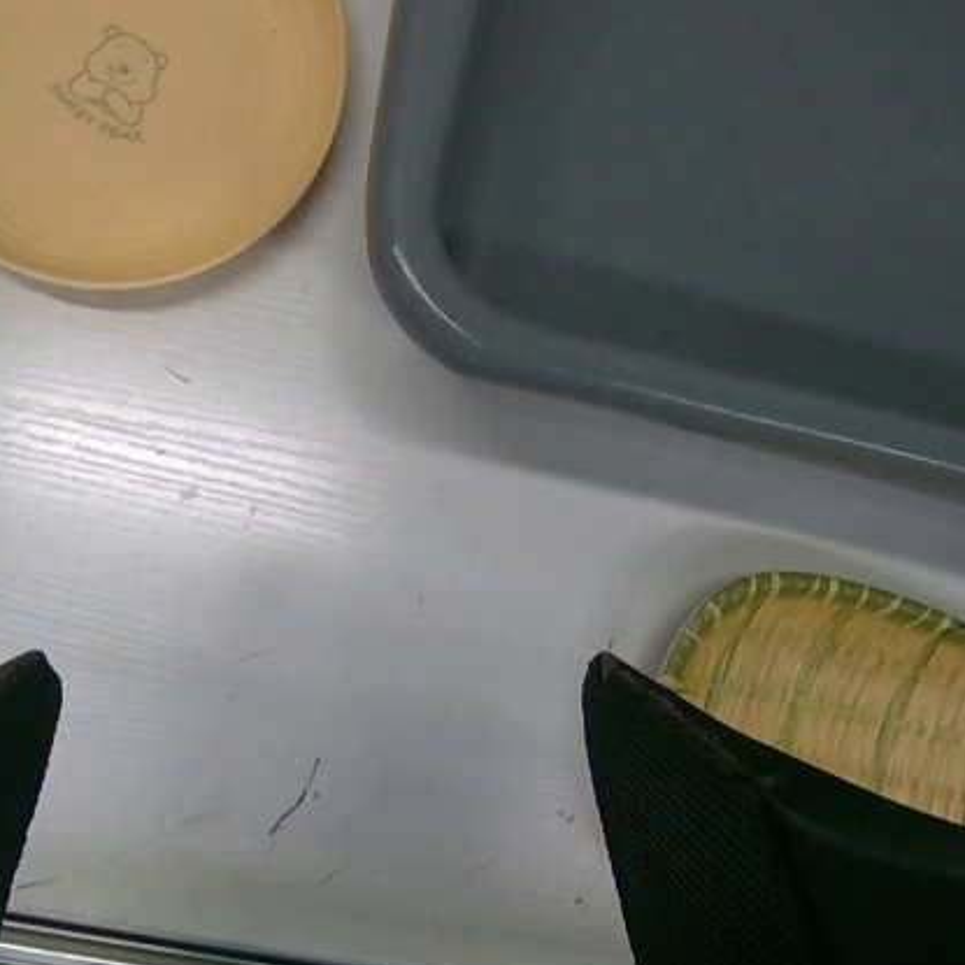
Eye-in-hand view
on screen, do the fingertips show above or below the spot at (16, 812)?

Above

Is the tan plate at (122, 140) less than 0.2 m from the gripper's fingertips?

No

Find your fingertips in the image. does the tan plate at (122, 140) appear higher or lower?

Higher

